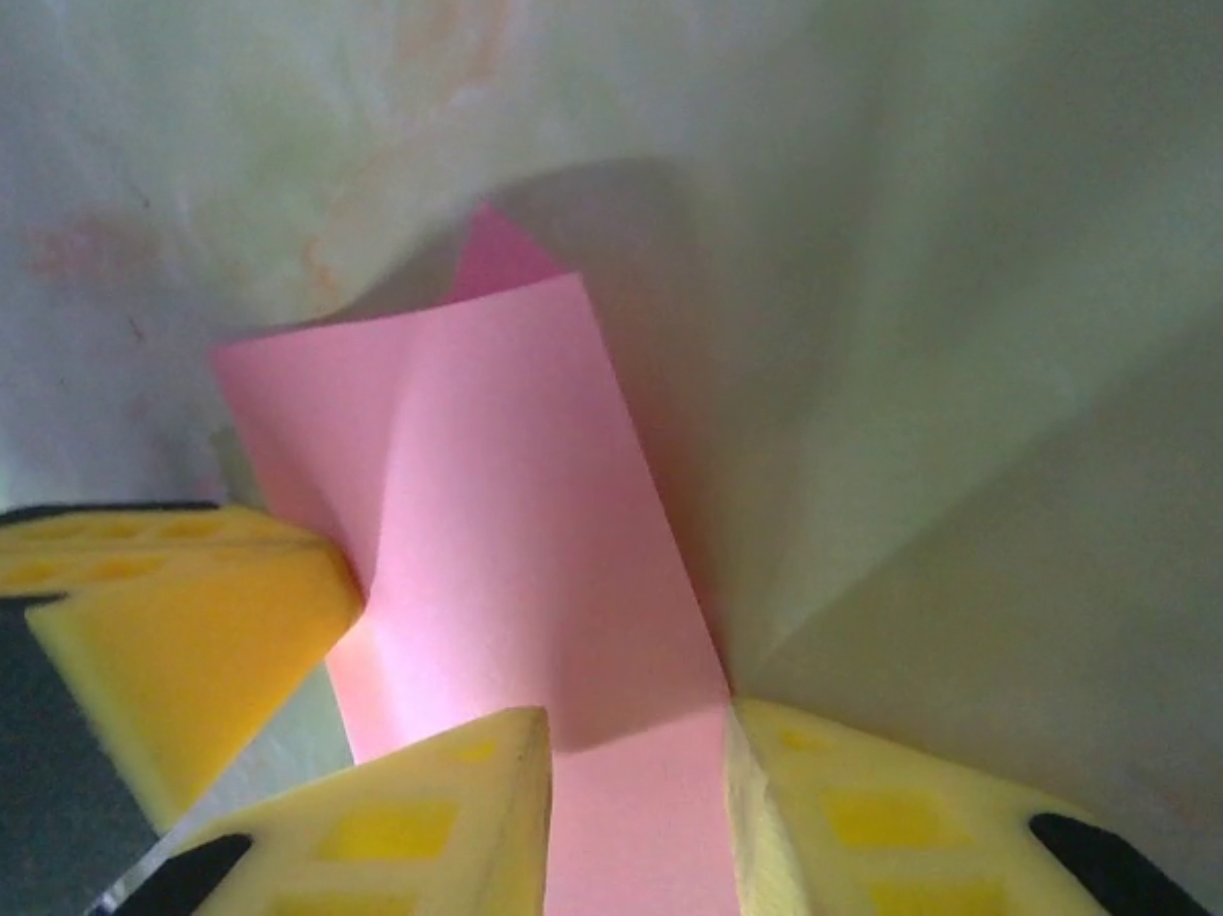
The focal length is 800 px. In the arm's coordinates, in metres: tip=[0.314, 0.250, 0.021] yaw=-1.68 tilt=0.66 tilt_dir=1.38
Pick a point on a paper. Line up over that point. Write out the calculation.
Paper: at (497, 518)
Spot straight below the gripper: (669, 706)
Error right in the picture ≈ -0.026 m
Error up in the picture ≈ 0.019 m
Picture right, in the arm's axes = (cos(yaw), sin(yaw)) = (cos(-1.68), sin(-1.68)) = (-0.109, -0.994)
Picture up, in the arm's axes = (-sin(yaw), cos(yaw)) = (0.994, -0.109)
Move = error right × picture right + error up × picture up = -0.026 × (-0.109, -0.994) + 0.019 × (0.994, -0.109) = (0.022, 0.024) m
New position = tip + move = (0.314, 0.250) + (0.022, 0.024) = (0.336, 0.274) m
Distance to move = √(0.022² + 0.024²) = 0.033 m
Lined up to begin with (within 0.02 m)? 0.033 ≥ 0.02, so no
